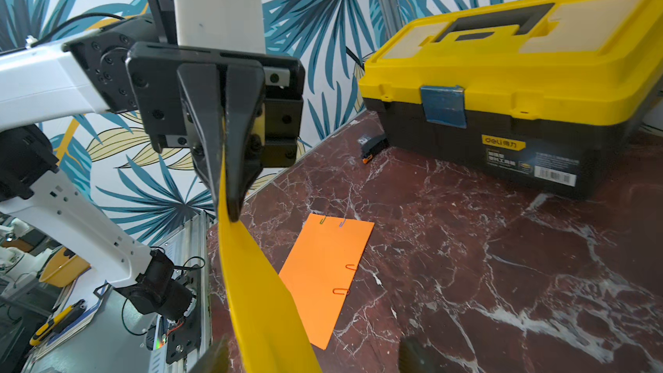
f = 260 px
Which border of the frame, left or right, lies furthest from the yellow tag seen at [497, 141]?
1) left 2) right
1
Turn this photo upside down. Is the gripper then to the left or right of the yellow tag seen at [497, 141]?
1) left 2) right
2
Compared with the left side of the image, does the right side show more or less of the toolbox seen at [518, 90]?
1) more 2) less
1
